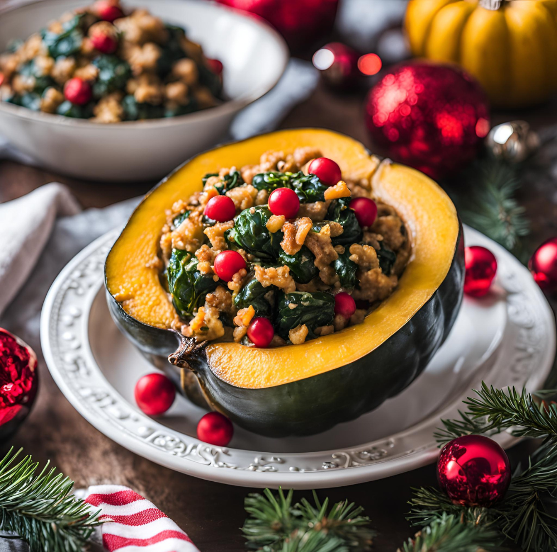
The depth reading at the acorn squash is 13.5 inches.
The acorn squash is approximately 5.3 inches in width.
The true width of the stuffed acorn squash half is 5.3 inches.
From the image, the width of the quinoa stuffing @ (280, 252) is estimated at 3.7 inches.
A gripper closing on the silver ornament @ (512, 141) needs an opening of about 1.2 inches.
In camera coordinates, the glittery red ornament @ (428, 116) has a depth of 20.2 inches.
